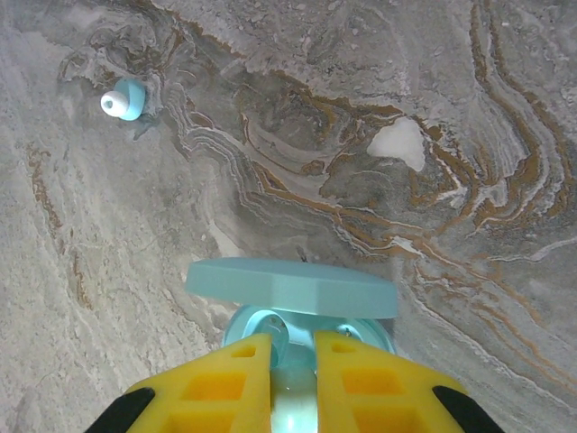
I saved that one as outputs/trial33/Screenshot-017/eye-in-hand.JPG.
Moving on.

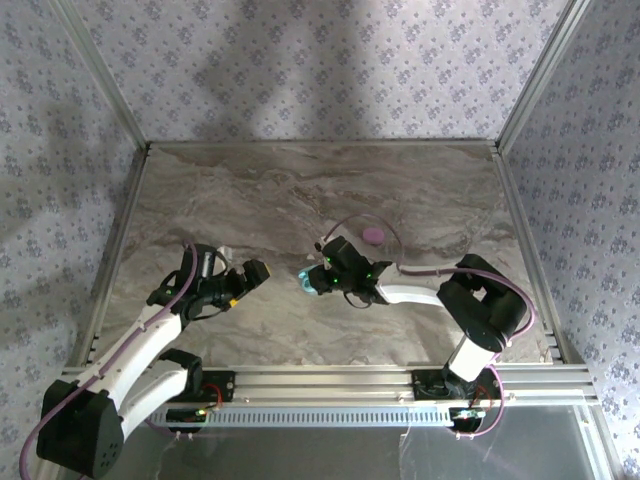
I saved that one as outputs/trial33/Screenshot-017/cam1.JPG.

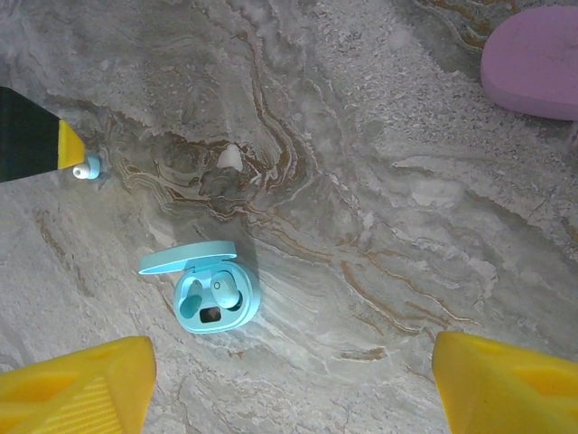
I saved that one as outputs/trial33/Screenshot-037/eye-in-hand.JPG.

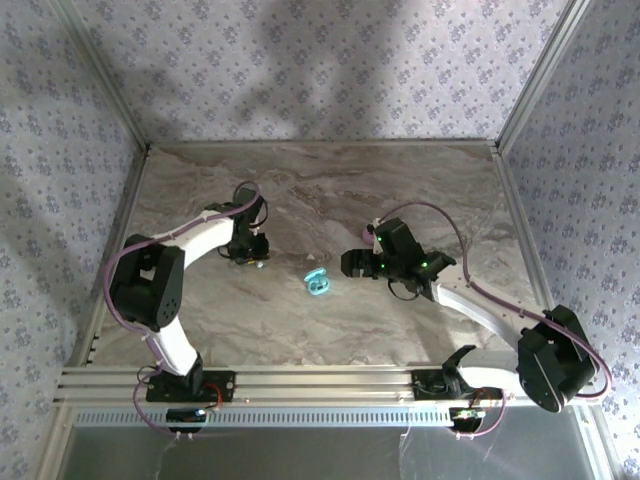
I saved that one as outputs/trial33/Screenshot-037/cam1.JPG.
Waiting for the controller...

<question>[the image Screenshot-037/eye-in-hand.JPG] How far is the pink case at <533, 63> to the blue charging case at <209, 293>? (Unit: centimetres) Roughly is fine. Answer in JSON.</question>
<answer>{"result_cm": 20}</answer>
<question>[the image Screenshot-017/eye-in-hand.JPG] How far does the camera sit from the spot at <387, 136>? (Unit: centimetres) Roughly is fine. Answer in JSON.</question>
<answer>{"result_cm": 13}</answer>
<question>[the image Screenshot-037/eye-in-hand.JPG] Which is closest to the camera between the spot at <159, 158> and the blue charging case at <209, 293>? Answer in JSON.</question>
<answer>{"result": "blue charging case at <209, 293>"}</answer>
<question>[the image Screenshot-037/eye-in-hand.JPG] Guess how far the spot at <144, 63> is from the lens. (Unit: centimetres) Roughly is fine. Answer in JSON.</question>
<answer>{"result_cm": 30}</answer>
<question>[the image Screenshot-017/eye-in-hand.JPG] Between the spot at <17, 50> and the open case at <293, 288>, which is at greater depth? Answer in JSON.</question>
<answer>{"result": "spot at <17, 50>"}</answer>
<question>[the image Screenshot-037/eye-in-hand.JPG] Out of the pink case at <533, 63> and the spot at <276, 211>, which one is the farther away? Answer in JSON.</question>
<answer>{"result": "spot at <276, 211>"}</answer>
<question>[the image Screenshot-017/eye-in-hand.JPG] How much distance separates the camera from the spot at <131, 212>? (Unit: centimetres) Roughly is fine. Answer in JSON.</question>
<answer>{"result_cm": 18}</answer>
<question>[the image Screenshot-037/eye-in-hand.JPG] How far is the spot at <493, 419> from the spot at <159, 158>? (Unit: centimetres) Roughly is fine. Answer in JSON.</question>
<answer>{"result_cm": 26}</answer>
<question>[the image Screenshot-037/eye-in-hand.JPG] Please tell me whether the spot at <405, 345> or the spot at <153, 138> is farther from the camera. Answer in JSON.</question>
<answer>{"result": "spot at <153, 138>"}</answer>
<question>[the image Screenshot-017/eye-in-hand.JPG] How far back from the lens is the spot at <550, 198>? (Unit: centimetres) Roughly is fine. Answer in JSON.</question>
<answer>{"result_cm": 11}</answer>
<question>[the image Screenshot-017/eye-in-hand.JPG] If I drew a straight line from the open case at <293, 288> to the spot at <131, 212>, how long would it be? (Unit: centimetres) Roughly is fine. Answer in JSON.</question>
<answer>{"result_cm": 12}</answer>
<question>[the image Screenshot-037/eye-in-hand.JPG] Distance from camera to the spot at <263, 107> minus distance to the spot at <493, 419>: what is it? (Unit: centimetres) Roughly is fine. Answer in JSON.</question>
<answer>{"result_cm": 17}</answer>
